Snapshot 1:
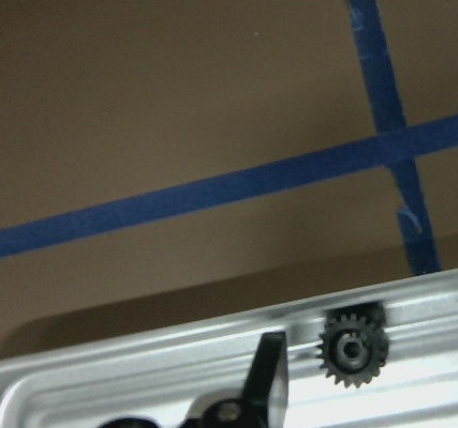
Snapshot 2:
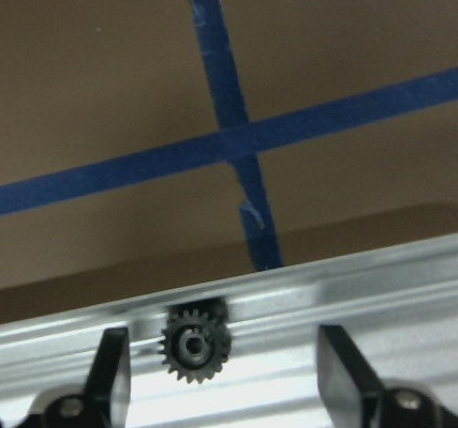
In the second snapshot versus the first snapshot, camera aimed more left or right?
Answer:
Right.
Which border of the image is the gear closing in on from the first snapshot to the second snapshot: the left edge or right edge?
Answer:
Left edge.
